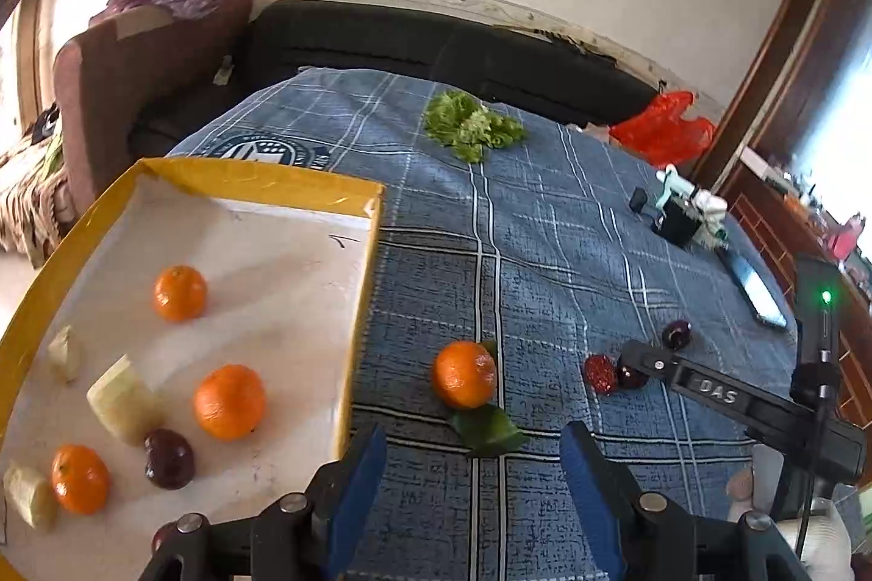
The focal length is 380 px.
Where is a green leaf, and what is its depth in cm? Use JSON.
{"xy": [488, 430], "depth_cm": 19.3}
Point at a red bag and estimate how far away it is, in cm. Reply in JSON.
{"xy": [661, 127], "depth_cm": 98.3}
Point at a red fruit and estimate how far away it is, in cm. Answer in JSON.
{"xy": [600, 375], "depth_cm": 24.1}
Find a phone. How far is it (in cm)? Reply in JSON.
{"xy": [753, 286], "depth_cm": 43.3}
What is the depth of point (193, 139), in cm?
29.0
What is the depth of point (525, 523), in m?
0.175
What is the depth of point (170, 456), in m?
0.119
